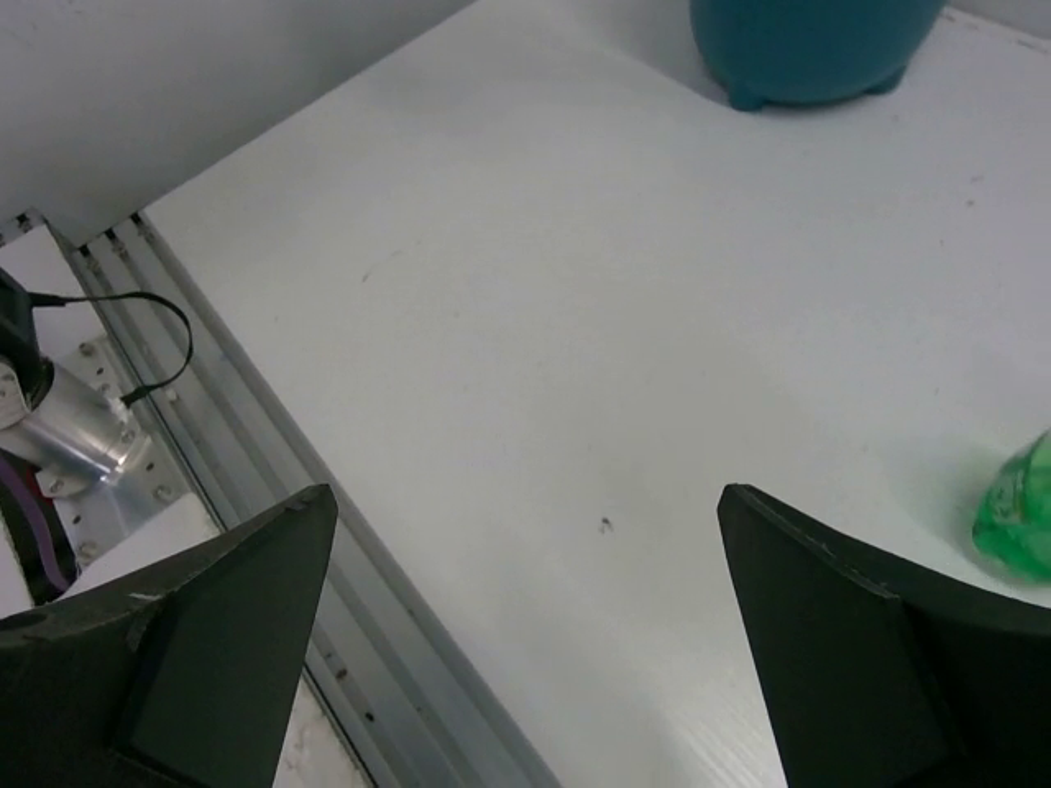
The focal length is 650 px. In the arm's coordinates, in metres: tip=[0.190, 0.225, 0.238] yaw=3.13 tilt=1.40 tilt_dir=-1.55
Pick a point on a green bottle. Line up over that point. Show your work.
Green bottle: pixel (1022, 509)
Where the gripper would land: (610, 672)
Gap right in the image ≈ 0.209 m
Gap up in the image ≈ 0.056 m
Image right, in the arm's axes = (cos(yaw), sin(yaw)) = (cos(3.13), sin(3.13)) = (-1.000, 0.012)
Image up, in the arm's axes = (-sin(yaw), cos(yaw)) = (-0.012, -1.000)
Move = gap right × image right + gap up × image up = 0.209 × (-1.000, 0.012) + 0.056 × (-0.012, -1.000) = (-0.210, -0.053) m
New position = tip + move = (0.190, 0.225) + (-0.210, -0.053) = (-0.020, 0.172) m
Distance to move = √((-0.210)² + (-0.053)²) = 0.217 m
Lined up already (within 0.02 m)? 0.217 ≥ 0.02, so no
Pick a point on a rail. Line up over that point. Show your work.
Rail: pixel (247, 409)
Where the gripper would land: (610, 672)
Gap right in the image ≈ -0.267 m
Gap up in the image ≈ 0.198 m
Image right, in the arm's axes = (cos(yaw), sin(yaw)) = (cos(3.13), sin(3.13)) = (-1.000, 0.012)
Image up, in the arm's axes = (-sin(yaw), cos(yaw)) = (-0.012, -1.000)
Move = gap right × image right + gap up × image up = -0.267 × (-1.000, 0.012) + 0.198 × (-0.012, -1.000) = (0.265, -0.201) m
New position = tip + move = (0.190, 0.225) + (0.265, -0.201) = (0.455, 0.024) m
Distance to move = √(0.265² + (-0.201)²) = 0.333 m
Lined up already (within 0.02 m)? 0.333 ≥ 0.02, so no
